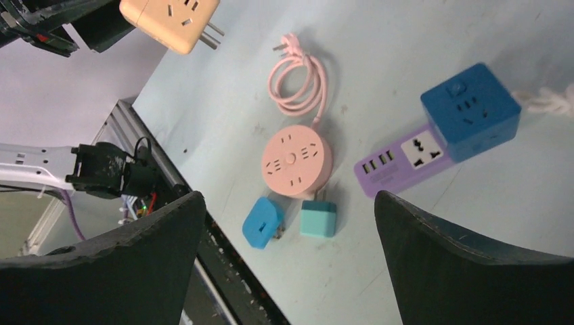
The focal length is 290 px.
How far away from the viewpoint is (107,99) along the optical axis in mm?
746

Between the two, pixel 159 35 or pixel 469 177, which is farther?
pixel 469 177

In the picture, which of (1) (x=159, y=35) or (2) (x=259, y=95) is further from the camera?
(2) (x=259, y=95)

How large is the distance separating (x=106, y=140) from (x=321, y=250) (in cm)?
64.1

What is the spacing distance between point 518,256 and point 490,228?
278mm

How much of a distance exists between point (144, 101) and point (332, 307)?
2.030ft

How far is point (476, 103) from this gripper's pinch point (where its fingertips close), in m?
0.199

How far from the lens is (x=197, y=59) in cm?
62.8

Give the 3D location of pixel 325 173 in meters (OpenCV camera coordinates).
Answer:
(0.048, 0.014, 0.388)

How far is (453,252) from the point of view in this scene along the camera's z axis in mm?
76

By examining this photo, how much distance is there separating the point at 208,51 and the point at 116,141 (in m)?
0.328

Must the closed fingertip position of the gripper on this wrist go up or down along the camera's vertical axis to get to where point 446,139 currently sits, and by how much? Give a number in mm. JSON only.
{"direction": "up", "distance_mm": 39}

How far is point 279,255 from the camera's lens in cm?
41.0

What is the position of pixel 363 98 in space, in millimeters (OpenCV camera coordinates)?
(103, -89, 402)

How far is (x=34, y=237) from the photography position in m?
0.826

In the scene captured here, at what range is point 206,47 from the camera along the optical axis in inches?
24.51

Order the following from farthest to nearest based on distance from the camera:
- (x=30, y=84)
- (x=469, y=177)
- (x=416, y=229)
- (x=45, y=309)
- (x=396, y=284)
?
(x=30, y=84) → (x=469, y=177) → (x=396, y=284) → (x=416, y=229) → (x=45, y=309)

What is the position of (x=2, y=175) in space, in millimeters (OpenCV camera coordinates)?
(-418, 18, 420)

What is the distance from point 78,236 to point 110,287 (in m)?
0.797

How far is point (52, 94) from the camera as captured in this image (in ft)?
2.175

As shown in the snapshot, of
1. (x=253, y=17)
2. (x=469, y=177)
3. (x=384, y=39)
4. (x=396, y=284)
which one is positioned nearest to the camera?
(x=396, y=284)

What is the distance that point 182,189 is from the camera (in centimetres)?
55.2

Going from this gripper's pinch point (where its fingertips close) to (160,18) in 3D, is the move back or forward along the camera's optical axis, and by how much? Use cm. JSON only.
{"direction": "forward", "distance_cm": 7.1}

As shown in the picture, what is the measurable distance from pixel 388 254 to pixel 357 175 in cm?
22.3

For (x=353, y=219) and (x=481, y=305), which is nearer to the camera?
(x=481, y=305)

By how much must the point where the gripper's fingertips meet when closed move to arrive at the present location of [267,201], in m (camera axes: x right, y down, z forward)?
(-0.030, 0.037, 0.265)

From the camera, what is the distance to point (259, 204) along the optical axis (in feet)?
1.392
